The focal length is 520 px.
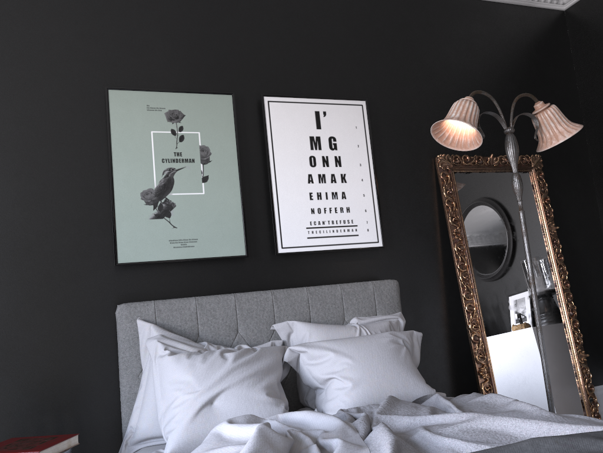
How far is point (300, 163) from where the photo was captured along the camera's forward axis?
3489 mm

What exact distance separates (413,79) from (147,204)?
7.21 ft

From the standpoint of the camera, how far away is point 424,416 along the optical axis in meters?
2.02

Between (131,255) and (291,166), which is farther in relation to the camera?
(291,166)

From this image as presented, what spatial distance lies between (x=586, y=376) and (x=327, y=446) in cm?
288

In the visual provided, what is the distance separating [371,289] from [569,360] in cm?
168

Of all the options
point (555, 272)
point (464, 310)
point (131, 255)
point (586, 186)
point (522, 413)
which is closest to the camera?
point (522, 413)

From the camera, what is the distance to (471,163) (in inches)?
156

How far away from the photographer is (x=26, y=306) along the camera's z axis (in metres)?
2.86

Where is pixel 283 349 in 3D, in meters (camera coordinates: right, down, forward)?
(-0.10, 0.62, 2.88)

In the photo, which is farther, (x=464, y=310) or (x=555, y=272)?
(x=555, y=272)

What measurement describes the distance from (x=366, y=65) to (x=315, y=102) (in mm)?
564

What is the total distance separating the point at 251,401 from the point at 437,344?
1750 mm

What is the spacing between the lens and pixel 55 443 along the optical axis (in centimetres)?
223

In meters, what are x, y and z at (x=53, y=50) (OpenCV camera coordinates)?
(-1.48, -1.11, 3.11)

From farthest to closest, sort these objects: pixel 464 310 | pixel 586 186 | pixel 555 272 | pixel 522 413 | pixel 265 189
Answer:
pixel 586 186 > pixel 555 272 > pixel 464 310 > pixel 265 189 > pixel 522 413

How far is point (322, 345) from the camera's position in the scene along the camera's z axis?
2.81 m

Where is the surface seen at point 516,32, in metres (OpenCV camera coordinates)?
(1.81, -1.72, 4.39)

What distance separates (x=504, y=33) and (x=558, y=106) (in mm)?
770

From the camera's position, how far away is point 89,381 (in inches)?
115

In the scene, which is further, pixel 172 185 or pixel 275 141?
pixel 275 141

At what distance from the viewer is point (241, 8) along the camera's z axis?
357 cm

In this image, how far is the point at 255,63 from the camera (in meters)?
3.54
